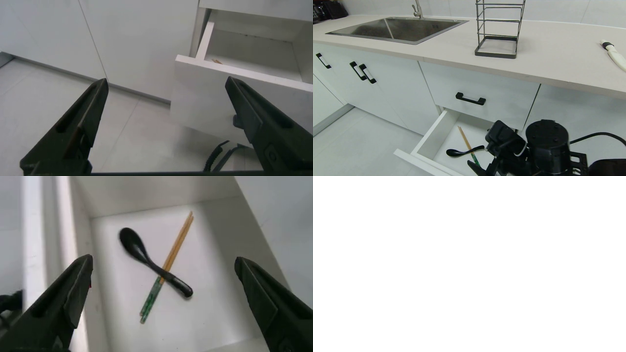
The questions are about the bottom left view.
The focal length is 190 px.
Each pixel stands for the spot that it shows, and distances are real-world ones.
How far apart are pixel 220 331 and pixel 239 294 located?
0.082m

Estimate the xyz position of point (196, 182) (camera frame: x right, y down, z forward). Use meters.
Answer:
(0.077, -0.157, 0.364)

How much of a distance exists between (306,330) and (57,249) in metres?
0.209

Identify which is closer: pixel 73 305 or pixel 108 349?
pixel 73 305

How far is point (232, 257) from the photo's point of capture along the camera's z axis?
1.280 ft

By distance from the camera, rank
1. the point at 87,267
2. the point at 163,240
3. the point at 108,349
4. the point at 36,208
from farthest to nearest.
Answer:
the point at 163,240
the point at 108,349
the point at 36,208
the point at 87,267

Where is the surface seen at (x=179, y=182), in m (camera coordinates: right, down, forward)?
(0.044, -0.152, 0.355)

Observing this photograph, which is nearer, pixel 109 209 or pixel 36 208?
pixel 36 208

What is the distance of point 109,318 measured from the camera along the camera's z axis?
32.1cm

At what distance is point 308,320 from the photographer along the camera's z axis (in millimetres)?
75

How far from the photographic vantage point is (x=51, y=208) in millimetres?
210

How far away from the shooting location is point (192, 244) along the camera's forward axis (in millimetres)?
400

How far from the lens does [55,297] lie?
0.274 feet

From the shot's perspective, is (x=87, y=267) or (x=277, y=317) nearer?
(x=277, y=317)

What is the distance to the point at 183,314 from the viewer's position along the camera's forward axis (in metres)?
0.341

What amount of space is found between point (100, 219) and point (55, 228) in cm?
18.5

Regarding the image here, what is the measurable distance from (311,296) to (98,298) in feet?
0.855

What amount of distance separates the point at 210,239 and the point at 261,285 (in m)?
0.323

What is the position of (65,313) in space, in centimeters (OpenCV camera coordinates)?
(-4.0, 2.2, 8.2)

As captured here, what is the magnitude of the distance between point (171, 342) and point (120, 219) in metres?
0.258

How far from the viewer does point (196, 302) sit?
0.352 metres

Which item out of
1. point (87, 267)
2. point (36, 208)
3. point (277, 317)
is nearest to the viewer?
point (277, 317)

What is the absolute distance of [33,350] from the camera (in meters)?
0.059
